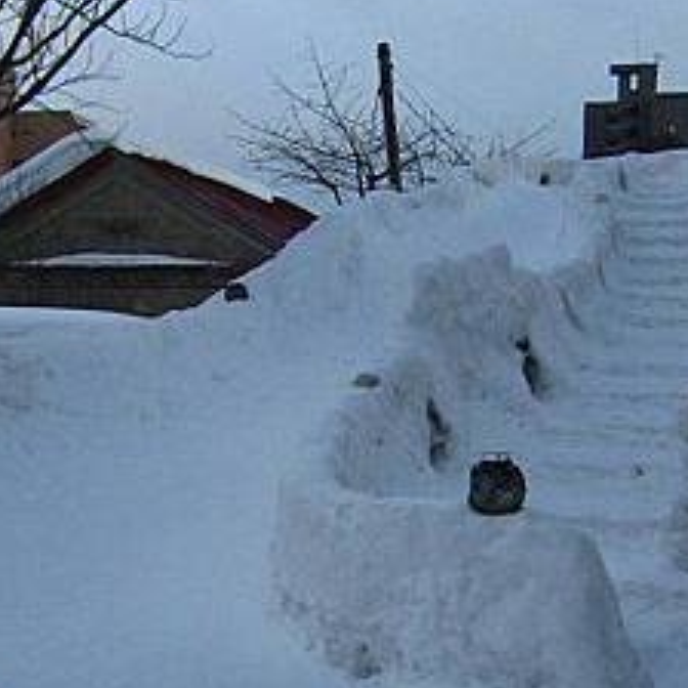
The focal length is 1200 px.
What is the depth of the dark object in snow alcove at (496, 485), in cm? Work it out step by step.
Edge pixels: (496, 454), (496, 517)
True span ≈ 27.3 cm
Span in pixels = 517 - 454 = 63 px
Depth = focal length × true span / span in pixels = 1200 × 27.3 / 63 = 520.0 cm
